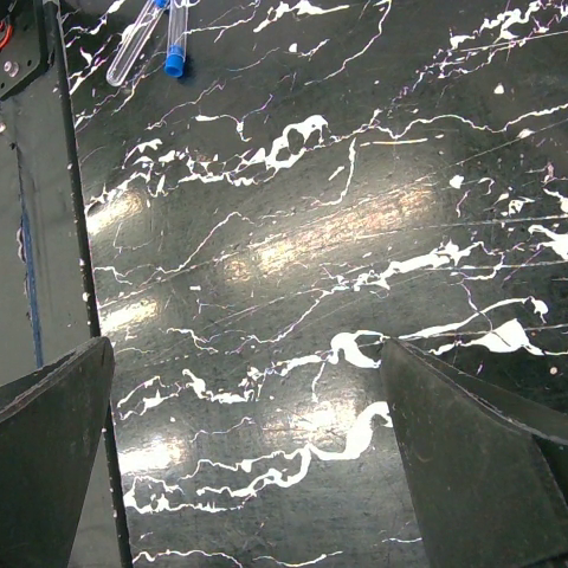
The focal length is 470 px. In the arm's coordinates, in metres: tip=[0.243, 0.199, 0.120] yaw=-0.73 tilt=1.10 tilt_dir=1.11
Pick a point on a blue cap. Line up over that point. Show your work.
Blue cap: at (176, 56)
Spot straight below the gripper: (348, 355)
Gap right in the image ≈ -0.110 m
Gap up in the image ≈ 0.210 m
Image right, in the arm's axes = (cos(yaw), sin(yaw)) = (cos(-0.73), sin(-0.73)) = (0.745, -0.667)
Image up, in the arm's axes = (-sin(yaw), cos(yaw)) = (0.667, 0.745)
Move = gap right × image right + gap up × image up = -0.110 × (0.745, -0.667) + 0.210 × (0.667, 0.745) = (0.058, 0.230) m
Goal = tip + move = (0.243, 0.199) + (0.058, 0.230) = (0.301, 0.429) m
Distance to move = √(0.058² + 0.230²) = 0.237 m
Lined up before moving (within 0.02 m)? 0.237 ≥ 0.02, so no
